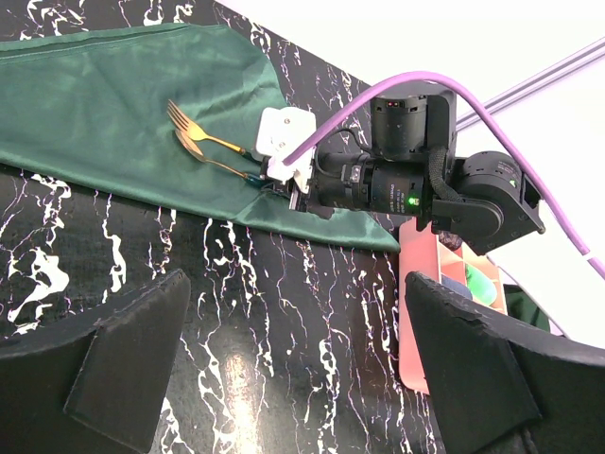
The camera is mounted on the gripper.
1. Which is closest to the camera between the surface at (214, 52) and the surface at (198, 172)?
the surface at (198, 172)
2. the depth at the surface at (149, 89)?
16.2in
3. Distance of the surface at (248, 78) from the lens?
20.5in
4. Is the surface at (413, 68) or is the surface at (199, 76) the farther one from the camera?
the surface at (413, 68)
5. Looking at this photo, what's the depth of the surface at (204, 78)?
18.5in
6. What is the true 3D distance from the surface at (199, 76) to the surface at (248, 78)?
3.1in
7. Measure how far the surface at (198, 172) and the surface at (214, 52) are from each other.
7.5in
